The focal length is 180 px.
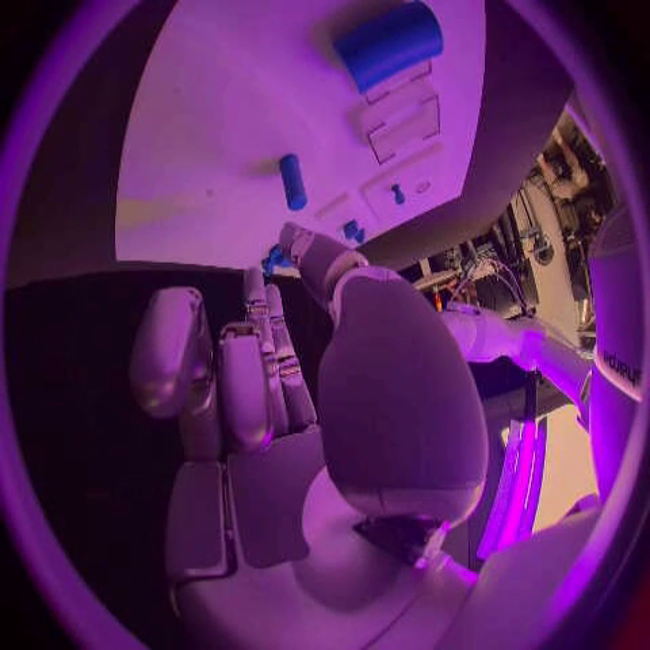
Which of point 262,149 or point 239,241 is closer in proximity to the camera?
point 262,149

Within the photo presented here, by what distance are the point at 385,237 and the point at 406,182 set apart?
16.9cm

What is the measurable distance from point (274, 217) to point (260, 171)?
0.217ft

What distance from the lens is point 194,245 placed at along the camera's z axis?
0.604 feet

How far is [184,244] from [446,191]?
1.293 feet

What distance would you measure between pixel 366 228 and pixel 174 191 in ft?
0.902

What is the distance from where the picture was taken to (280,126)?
0.103 metres

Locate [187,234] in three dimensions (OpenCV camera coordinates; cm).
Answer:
(-15.0, -8.0, 16.3)

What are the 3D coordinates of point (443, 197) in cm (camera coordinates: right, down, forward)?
(21.6, -17.7, 24.5)

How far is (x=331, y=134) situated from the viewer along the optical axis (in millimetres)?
121

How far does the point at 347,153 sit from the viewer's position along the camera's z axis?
144mm

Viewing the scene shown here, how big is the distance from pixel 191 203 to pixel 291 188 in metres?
0.101

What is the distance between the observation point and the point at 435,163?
0.552 feet

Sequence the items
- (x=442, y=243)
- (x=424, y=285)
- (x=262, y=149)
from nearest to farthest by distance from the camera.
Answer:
1. (x=262, y=149)
2. (x=442, y=243)
3. (x=424, y=285)

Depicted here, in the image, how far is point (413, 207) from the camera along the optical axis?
0.264 meters

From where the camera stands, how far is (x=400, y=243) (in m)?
0.416

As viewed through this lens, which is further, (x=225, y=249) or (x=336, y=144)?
(x=225, y=249)

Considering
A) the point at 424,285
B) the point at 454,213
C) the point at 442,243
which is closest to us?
the point at 454,213

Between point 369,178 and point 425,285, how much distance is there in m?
1.478

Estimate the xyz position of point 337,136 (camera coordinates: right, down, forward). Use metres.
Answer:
(0.015, -0.129, 0.124)

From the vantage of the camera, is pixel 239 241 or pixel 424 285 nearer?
pixel 239 241

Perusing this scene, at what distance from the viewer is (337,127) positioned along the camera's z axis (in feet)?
0.381

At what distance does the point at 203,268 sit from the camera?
0.238 metres
